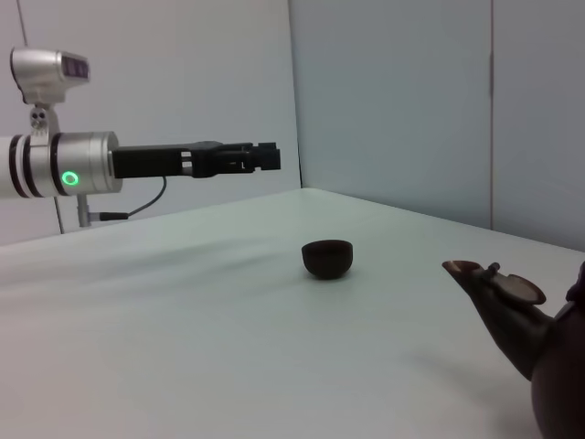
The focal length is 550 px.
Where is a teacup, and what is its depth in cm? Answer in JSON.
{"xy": [327, 259], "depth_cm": 52.7}
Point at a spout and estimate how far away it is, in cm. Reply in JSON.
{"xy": [499, 292], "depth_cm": 27.5}
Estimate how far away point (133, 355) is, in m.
0.418
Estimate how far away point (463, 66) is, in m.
0.661
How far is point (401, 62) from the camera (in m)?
0.739
